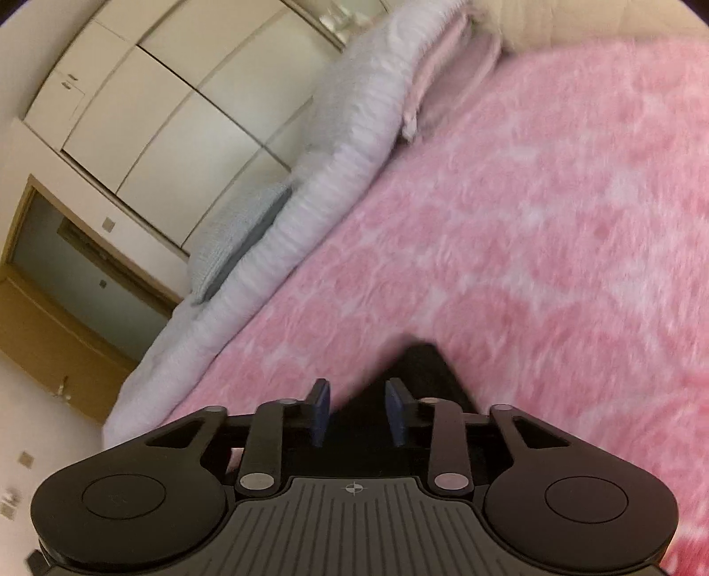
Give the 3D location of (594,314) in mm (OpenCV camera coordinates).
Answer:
(197, 6, 219)

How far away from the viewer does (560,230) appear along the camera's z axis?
29.6 cm

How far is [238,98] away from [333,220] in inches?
64.73

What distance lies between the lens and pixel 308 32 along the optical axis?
1.619 meters

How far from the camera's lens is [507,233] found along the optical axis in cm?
35.7

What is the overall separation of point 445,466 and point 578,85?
2.149ft

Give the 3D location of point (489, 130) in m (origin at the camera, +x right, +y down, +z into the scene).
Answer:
(0.255, -0.333, 0.523)

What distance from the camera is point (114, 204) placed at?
171.1 cm

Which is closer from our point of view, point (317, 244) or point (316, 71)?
point (317, 244)

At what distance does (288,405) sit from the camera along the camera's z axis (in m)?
0.094

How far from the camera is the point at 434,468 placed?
6.2 centimetres

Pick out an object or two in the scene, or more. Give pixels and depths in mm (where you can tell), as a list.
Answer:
- doorway [67, 275]
- garment [426, 372]: 318 mm

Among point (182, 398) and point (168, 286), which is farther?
point (168, 286)

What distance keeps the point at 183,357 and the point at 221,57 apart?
75.54 inches

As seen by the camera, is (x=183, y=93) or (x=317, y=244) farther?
(x=183, y=93)

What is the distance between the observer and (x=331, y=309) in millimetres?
561

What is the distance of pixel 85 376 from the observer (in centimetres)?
169.0

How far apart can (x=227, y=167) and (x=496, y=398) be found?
83.69 inches
